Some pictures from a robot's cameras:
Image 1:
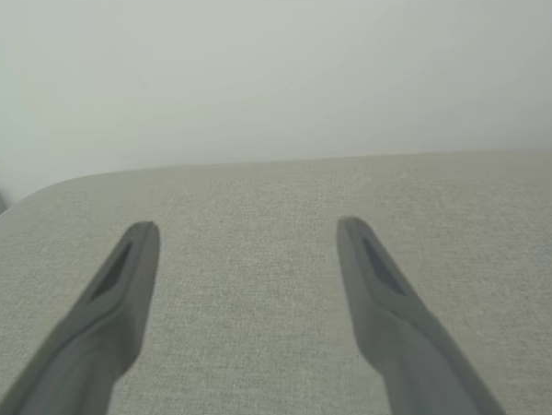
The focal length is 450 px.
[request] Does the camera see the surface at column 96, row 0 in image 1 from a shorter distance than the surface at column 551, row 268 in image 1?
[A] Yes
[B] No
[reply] [B] No
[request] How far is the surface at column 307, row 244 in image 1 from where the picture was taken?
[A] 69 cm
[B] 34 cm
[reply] [B] 34 cm
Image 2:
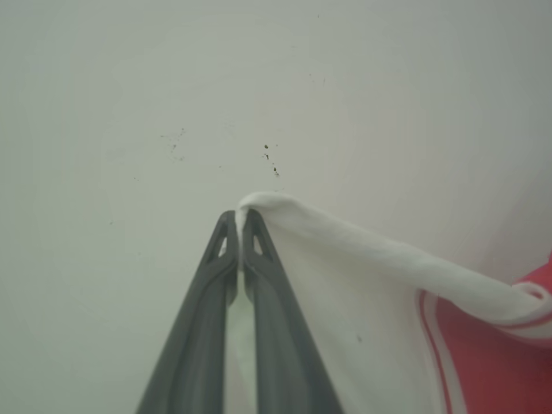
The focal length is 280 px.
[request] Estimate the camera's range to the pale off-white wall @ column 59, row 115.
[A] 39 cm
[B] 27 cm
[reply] [B] 27 cm
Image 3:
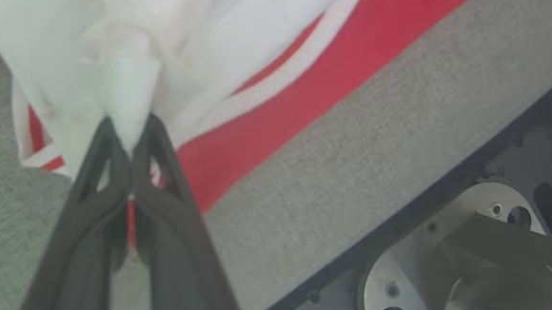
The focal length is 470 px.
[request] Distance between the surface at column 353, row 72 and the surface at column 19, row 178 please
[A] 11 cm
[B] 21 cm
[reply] [A] 11 cm
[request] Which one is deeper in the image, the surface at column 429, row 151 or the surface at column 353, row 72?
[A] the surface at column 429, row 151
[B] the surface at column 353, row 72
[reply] [A] the surface at column 429, row 151
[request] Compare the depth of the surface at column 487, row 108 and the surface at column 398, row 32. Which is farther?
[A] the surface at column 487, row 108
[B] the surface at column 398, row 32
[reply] [A] the surface at column 487, row 108
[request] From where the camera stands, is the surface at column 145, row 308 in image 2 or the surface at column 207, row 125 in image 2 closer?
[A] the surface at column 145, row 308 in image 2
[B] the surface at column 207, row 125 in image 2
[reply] [A] the surface at column 145, row 308 in image 2
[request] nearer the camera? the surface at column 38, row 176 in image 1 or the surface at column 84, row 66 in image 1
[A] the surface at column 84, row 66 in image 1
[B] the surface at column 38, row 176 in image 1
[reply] [A] the surface at column 84, row 66 in image 1
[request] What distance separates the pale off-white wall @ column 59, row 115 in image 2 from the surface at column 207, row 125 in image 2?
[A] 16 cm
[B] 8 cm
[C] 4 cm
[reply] [A] 16 cm
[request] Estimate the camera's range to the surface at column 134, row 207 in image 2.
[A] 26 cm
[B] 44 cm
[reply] [A] 26 cm
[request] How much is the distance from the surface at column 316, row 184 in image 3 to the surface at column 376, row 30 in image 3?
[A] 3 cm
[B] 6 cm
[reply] [B] 6 cm
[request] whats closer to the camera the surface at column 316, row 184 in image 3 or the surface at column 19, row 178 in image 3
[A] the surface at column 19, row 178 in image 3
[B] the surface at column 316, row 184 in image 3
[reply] [A] the surface at column 19, row 178 in image 3
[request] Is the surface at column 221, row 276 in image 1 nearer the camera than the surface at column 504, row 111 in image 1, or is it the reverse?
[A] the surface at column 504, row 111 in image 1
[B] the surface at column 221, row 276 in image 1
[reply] [B] the surface at column 221, row 276 in image 1
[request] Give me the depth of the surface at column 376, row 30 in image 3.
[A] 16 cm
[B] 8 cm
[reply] [A] 16 cm
